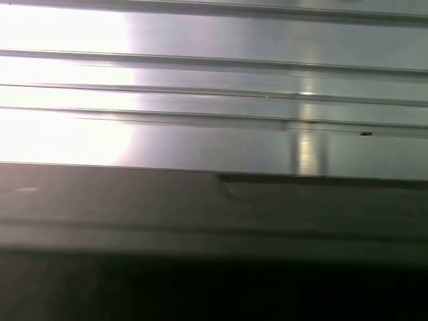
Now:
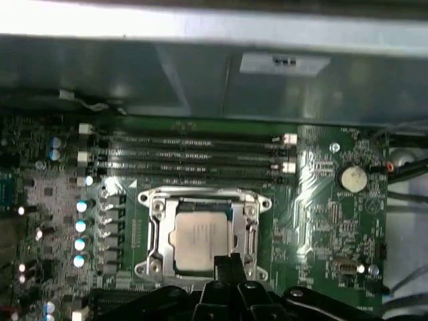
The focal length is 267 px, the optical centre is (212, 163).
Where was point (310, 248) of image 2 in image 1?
out of view
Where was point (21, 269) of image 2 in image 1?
out of view
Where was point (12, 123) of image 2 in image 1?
out of view
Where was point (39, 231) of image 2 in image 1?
out of view
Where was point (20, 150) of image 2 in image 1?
out of view
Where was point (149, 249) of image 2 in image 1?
out of view
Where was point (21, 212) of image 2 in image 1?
out of view
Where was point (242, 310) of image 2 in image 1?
on the gripper
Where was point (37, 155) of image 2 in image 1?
out of view
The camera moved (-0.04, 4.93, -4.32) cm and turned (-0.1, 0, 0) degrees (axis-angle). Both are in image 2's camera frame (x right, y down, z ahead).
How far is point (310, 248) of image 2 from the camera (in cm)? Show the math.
Same point in image 1: out of view, so can't triangulate
Depth ≈ 20.6 cm
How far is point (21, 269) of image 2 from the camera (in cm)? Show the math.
Same point in image 1: out of view, so can't triangulate
Depth ≈ 19.1 cm
